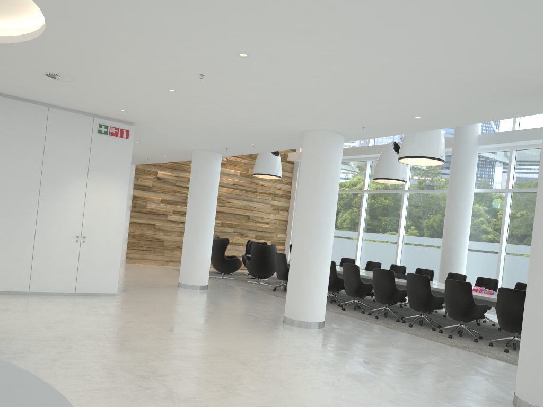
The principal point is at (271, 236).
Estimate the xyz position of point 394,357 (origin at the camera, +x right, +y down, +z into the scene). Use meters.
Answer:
(1.57, 1.55, 5.98)

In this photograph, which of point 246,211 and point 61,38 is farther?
point 246,211

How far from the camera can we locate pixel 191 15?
3.84 meters

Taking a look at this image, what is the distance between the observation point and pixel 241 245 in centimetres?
1702

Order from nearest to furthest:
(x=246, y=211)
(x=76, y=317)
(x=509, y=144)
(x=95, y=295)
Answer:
(x=76, y=317), (x=95, y=295), (x=509, y=144), (x=246, y=211)

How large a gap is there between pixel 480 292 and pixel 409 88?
5081 mm

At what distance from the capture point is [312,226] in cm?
733

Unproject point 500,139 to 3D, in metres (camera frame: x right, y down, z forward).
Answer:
(5.77, -2.43, 11.82)

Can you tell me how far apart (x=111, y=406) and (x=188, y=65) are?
348 centimetres

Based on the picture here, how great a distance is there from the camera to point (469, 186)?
12210 mm

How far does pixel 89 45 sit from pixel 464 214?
10.2m

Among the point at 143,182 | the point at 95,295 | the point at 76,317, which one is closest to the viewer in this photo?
the point at 76,317

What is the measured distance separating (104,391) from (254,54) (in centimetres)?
331

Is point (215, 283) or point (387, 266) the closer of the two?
point (215, 283)

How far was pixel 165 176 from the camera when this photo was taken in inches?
599

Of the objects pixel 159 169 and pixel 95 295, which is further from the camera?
pixel 159 169

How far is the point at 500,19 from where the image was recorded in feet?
11.1

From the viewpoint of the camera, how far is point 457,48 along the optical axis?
391 centimetres

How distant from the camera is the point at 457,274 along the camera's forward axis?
34.8 ft

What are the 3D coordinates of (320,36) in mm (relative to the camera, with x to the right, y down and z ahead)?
(413, -1684, 3961)

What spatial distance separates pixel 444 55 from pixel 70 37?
139 inches

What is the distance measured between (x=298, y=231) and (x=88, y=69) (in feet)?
12.2

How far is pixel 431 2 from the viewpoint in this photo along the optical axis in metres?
3.24
